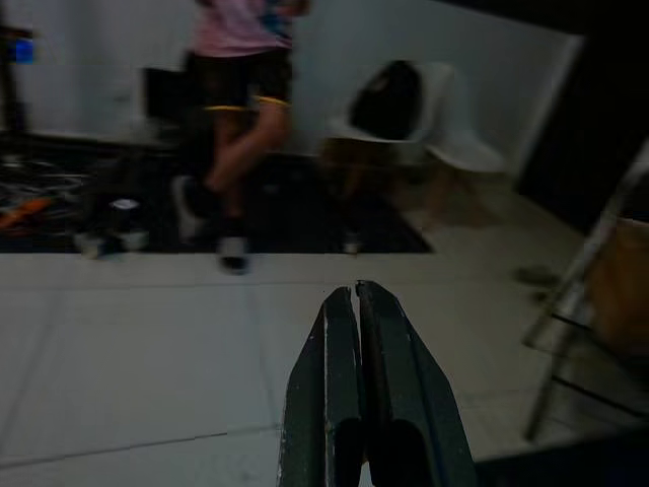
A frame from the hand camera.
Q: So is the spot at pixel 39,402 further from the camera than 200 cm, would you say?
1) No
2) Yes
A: 1
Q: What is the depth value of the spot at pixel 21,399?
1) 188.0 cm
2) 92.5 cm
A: 2
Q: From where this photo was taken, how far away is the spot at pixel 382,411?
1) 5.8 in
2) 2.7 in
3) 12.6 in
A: 2
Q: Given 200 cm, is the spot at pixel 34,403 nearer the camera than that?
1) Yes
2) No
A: 1
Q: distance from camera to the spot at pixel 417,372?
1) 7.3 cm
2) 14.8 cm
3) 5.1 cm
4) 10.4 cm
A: 1
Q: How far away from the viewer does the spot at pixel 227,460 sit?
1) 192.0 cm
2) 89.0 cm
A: 2
